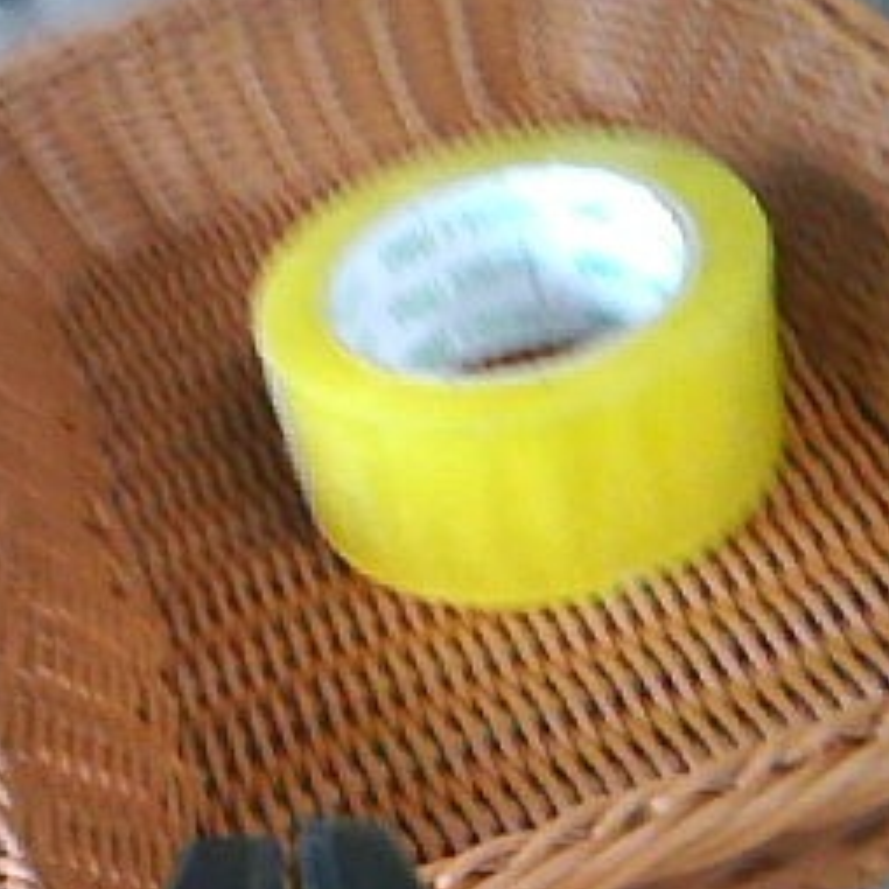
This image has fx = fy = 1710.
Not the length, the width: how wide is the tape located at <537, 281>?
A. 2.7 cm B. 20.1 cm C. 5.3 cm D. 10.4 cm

D

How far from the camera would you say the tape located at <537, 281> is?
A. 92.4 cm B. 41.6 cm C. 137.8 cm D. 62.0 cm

B

